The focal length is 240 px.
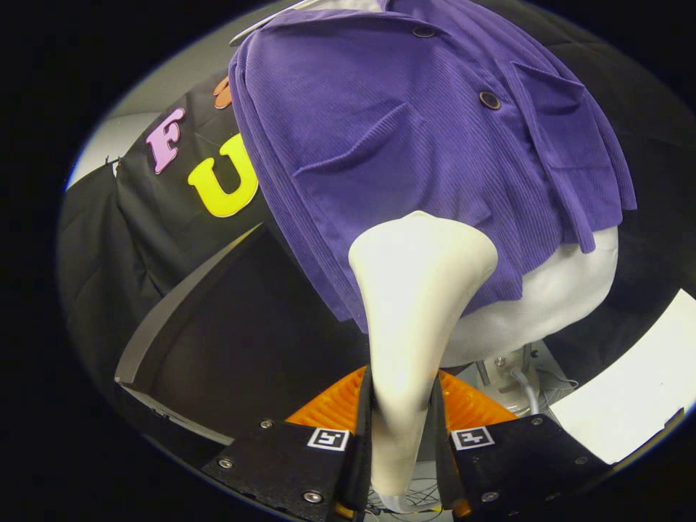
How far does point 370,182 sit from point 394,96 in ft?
0.331

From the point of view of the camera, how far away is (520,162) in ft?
0.493

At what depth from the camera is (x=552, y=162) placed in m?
0.143

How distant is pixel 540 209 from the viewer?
0.509 feet

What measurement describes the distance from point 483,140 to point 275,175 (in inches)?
7.96

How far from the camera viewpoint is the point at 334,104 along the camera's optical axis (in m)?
0.177

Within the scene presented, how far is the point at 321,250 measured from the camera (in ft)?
0.830

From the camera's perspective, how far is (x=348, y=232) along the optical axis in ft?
0.764

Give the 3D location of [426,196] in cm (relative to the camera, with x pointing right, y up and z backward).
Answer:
(6.9, 6.8, -20.0)

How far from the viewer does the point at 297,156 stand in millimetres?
206

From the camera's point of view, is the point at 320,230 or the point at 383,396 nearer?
the point at 383,396

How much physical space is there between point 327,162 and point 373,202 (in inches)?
2.41

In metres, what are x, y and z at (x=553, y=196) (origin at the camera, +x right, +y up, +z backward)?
(0.181, 0.073, -0.148)

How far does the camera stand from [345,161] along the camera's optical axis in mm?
198

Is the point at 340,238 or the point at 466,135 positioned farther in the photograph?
the point at 340,238

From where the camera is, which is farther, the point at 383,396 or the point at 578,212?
the point at 578,212

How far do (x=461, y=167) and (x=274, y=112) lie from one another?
0.193 meters
